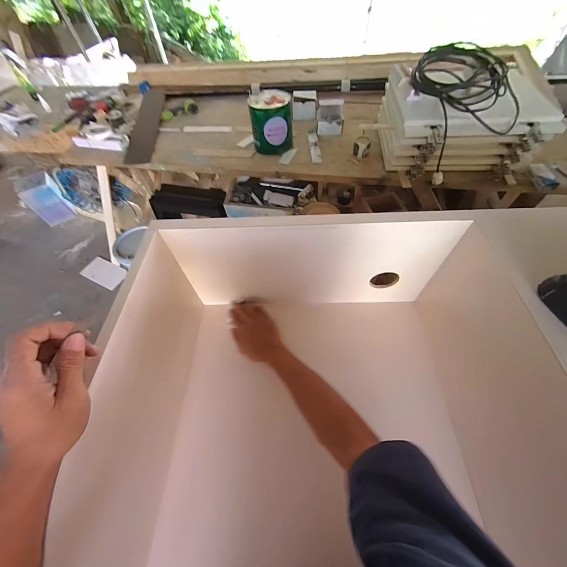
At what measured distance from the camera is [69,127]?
4.815ft

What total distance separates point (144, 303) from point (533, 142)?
1.29 m

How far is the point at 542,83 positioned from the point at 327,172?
1.21 m

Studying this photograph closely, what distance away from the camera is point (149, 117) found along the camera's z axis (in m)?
1.34

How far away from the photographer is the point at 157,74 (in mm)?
1588

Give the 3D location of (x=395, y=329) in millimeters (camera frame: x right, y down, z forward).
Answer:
(274, 112, 616)

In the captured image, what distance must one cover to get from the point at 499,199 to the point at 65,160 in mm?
2242

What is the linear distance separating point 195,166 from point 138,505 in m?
1.21

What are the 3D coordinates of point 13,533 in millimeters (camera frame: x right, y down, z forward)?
(-234, 216, 219)

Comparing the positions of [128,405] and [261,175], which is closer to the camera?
[128,405]

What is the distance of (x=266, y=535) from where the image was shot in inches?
21.62

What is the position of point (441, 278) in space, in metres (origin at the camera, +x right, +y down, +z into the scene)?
(0.329, -0.010, 0.525)

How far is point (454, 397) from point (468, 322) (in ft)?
0.50

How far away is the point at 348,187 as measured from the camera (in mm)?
1194

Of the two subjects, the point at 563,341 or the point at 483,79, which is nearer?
the point at 563,341

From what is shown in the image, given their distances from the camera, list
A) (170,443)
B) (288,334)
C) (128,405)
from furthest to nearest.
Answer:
(288,334) → (170,443) → (128,405)

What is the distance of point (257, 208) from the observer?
4.152 ft

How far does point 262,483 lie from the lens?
601 mm

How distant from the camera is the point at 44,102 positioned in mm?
1598

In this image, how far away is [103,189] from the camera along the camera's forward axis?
5.440 ft

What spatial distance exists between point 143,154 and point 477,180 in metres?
1.53

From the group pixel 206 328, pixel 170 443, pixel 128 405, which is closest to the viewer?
pixel 128 405

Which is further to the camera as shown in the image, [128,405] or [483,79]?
[483,79]
